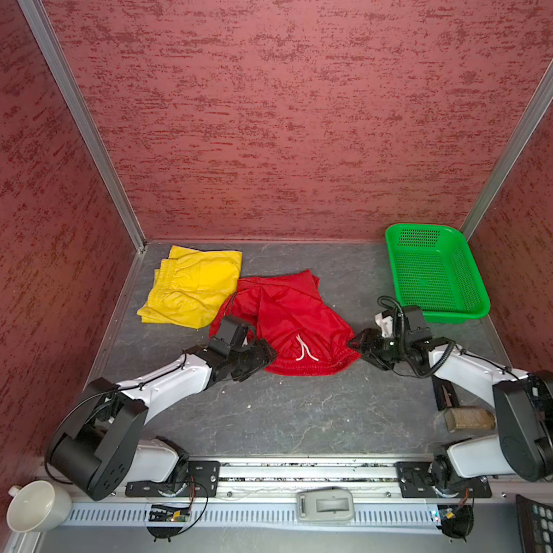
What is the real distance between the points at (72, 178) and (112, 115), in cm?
20.3
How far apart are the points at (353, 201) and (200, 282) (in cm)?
57.6
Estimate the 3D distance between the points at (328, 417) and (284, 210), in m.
0.671
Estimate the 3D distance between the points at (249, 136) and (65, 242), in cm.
56.3
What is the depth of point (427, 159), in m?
1.008
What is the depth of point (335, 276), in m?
1.145
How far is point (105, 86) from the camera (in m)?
0.855
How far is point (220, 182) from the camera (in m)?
1.070
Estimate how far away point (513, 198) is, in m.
0.999
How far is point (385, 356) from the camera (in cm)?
80.3
